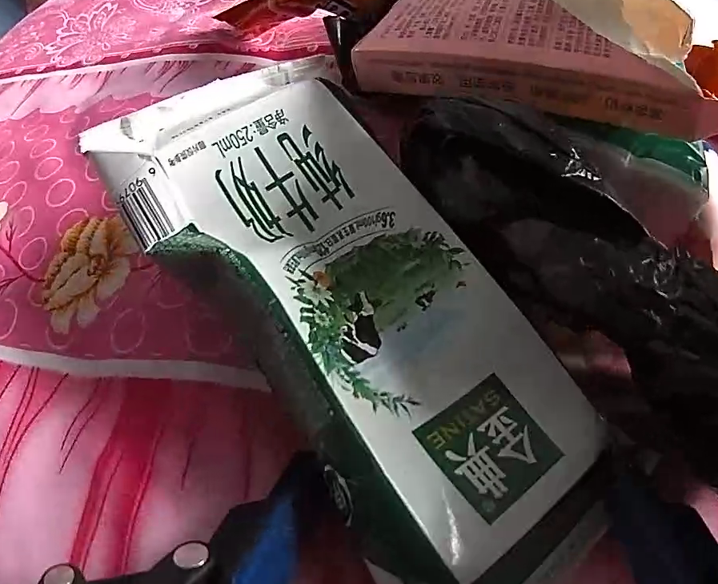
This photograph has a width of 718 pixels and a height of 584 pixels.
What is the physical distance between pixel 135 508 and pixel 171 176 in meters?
0.083

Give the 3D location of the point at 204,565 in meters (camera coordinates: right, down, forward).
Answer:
(-0.029, 0.046, 0.073)

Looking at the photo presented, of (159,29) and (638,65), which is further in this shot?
(159,29)

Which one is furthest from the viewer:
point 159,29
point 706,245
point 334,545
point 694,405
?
point 159,29

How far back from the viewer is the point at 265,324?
100mm

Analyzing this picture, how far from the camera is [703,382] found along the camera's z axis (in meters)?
0.080

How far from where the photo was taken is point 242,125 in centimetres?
12.5

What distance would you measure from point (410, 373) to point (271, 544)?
0.143 feet

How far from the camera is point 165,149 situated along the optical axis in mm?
117

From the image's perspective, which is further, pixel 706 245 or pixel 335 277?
pixel 706 245

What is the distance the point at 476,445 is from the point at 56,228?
0.174 m

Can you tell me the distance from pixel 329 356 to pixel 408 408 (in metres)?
0.019

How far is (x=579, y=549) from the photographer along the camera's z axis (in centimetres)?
8.1

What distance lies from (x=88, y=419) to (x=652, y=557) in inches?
5.74

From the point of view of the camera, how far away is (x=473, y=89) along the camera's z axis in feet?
0.408

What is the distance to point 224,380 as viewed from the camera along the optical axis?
0.133 m

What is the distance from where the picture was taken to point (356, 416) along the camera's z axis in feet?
0.299

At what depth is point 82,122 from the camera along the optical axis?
20.7 centimetres

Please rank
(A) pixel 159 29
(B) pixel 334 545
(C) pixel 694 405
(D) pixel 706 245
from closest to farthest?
(C) pixel 694 405 < (B) pixel 334 545 < (D) pixel 706 245 < (A) pixel 159 29

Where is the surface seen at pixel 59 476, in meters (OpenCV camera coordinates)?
(-0.089, 0.048, 0.115)

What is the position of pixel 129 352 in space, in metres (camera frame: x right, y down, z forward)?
(-0.072, 0.017, 0.140)
